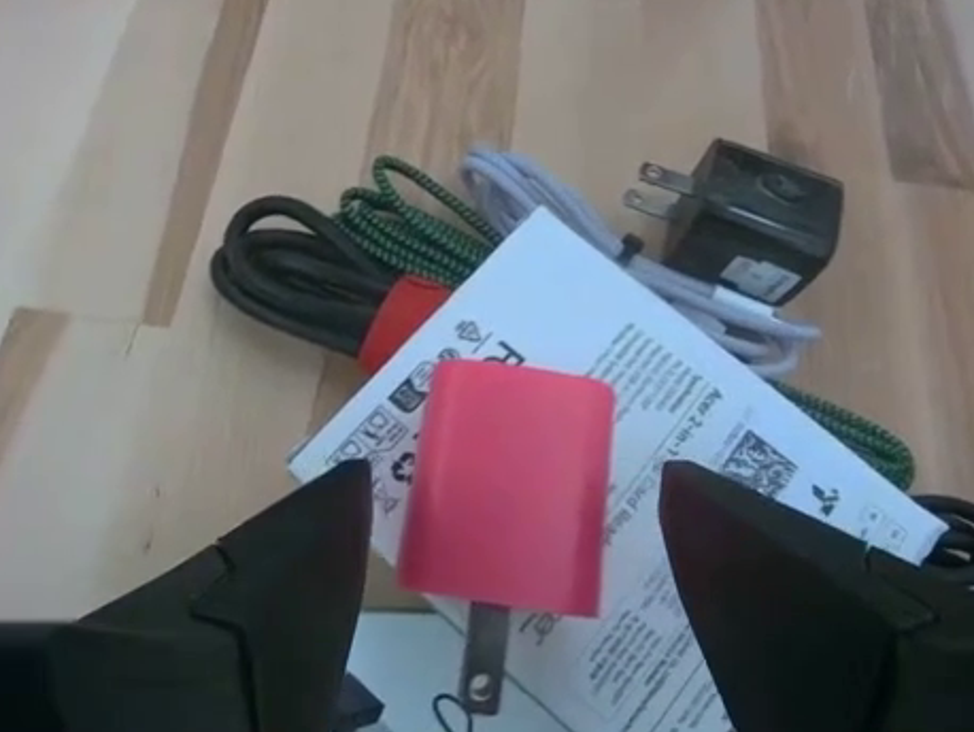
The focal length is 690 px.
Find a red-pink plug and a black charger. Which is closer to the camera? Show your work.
Red-pink plug: at (500, 550), depth: about 10.5 cm
Black charger: at (756, 213), depth: about 18.5 cm
Comparison: 10.5 < 18.5
Closer to the camera: red-pink plug
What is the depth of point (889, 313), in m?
0.214
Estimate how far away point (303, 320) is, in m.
0.175
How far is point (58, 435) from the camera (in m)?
0.179
